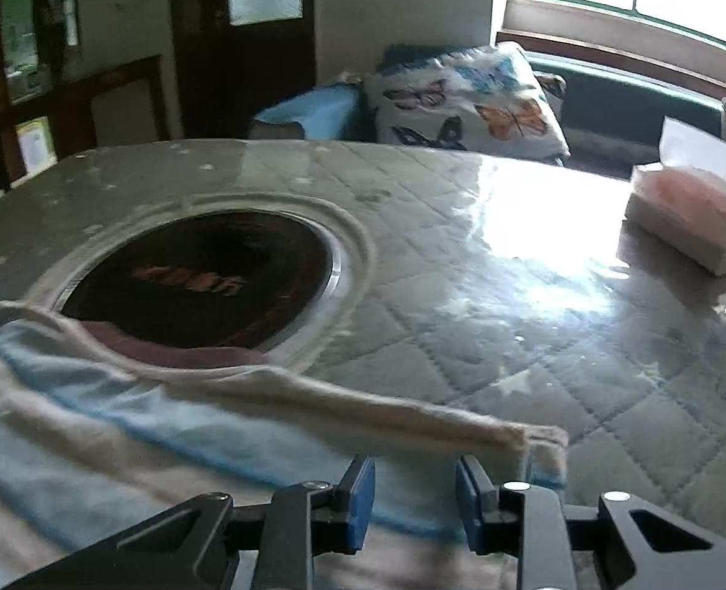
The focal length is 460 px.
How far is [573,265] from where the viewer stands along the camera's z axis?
0.321 m

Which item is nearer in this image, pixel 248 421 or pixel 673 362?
pixel 248 421

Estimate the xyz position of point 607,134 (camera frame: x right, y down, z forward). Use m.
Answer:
(0.905, -0.645, 1.527)

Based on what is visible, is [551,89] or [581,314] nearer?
[581,314]

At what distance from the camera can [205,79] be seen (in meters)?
2.426

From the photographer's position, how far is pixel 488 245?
1.128 ft

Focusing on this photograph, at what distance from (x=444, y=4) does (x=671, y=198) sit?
172.7 cm

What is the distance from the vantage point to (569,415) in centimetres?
20.6

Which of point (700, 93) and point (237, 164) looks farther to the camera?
point (700, 93)

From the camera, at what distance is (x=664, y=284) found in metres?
0.302

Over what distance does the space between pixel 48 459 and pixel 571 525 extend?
0.240 metres

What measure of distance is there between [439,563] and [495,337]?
0.146m

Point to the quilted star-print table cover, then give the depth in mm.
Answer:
[632,358], 238 mm

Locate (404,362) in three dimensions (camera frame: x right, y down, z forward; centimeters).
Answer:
(2.2, 3.5, 24.0)

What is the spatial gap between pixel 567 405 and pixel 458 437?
3.32 inches

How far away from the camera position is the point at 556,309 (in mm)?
278

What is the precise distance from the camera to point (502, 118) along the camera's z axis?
1360 millimetres

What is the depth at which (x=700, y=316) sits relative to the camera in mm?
268

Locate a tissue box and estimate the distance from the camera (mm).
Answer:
(697, 216), 315 mm
